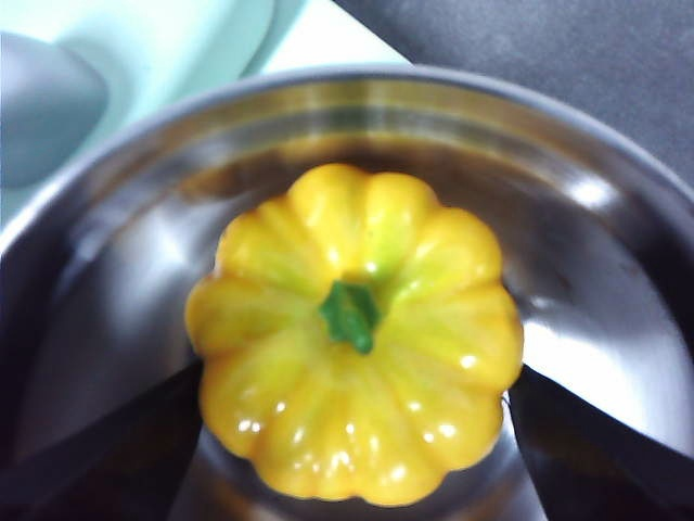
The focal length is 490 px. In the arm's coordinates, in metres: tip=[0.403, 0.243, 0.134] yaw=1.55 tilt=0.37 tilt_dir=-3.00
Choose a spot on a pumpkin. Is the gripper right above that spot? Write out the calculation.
Pumpkin: at (352, 338)
Spot straight below the gripper: (359, 376)
Error right in the image ≈ 0.000 m
Error up in the image ≈ 0.015 m
Image right, in the arm's axes = (cos(yaw), sin(yaw)) = (cos(1.55), sin(1.55)) = (0.021, 1.000)
Image up, in the arm's axes = (-sin(yaw), cos(yaw)) = (-1.000, 0.021)
Move = error right × image right + error up × image up = 0.000 × (0.021, 1.000) + 0.015 × (-1.000, 0.021) = (-0.015, 0.000) m
Target = tip + move = (0.403, 0.243) + (-0.015, 0.000) = (0.388, 0.243) m
Distance to move = √((-0.015)² + 0.000²) = 0.015 m
Lined up (within 0.02 m)? 0.015 < 0.02, so yes
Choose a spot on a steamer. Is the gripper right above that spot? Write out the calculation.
Steamer: at (607, 327)
Spot straight below the gripper: (359, 376)
Error right in the image ≈ 0.073 m
Error up in the image ≈ 0.011 m
Image right, in the arm's axes = (cos(yaw), sin(yaw)) = (cos(1.55), sin(1.55)) = (0.021, 1.000)
Image up, in the arm's axes = (-sin(yaw), cos(yaw)) = (-1.000, 0.021)
Move = error right × image right + error up × image up = 0.073 × (0.021, 1.000) + 0.011 × (-1.000, 0.021) = (-0.009, 0.073) m
Target = tip + move = (0.403, 0.243) + (-0.009, 0.073) = (0.394, 0.316) m
Distance to move = √((-0.009)² + 0.073²) = 0.074 m
Lined up (within 0.02 m)? 0.074 ≥ 0.02, so no
